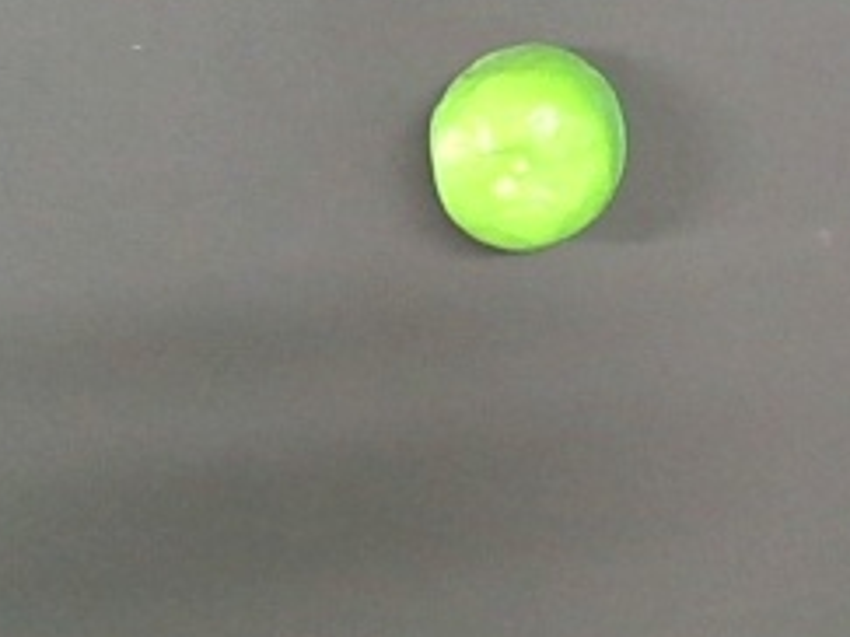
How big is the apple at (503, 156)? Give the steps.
Real size ~ 7.8 cm
Opposite edges: (435, 184), (624, 108)
Size in the image = sqrt((624 - 435)**2 + (184 - 108)**2) = 204 px
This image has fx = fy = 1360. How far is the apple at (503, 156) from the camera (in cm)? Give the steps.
Depth = focal length * real size / size in the image = 1360 * 7.8 / 204 = 52.0 cm
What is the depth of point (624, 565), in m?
0.606
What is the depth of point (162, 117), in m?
0.556
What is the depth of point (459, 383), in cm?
58.5
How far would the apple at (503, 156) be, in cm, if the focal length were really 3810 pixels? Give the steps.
Depth = focal length * real size / size in the image = 3810 * 7.8 / 204 = 145.7 cm
